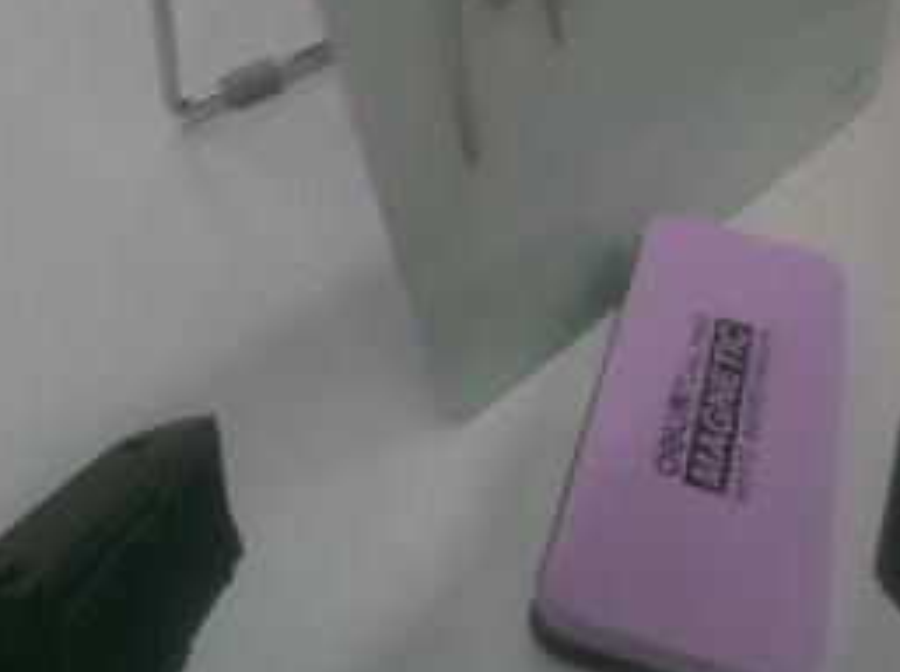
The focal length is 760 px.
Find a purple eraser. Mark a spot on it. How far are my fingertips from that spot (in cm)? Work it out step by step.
Where the fingertips would meet: at (545, 446), depth ≈ 11.2 cm
Purple eraser: at (681, 603), depth ≈ 13.1 cm
Ahead = object depth - fingertip depth = 13.1 - 11.2 = 1.9 cm
Right of the fingertips ≈ 2.5 cm
Down from the fingertips ≈ 2.8 cm
Total distance = sqrt(ahead^2 + right^2 + down^2) = sqrt(1.9^2 + 2.5^2 + 2.8^2) = 4.2 cm
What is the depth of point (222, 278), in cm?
20.3
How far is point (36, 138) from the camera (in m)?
0.231
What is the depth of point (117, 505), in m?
0.072
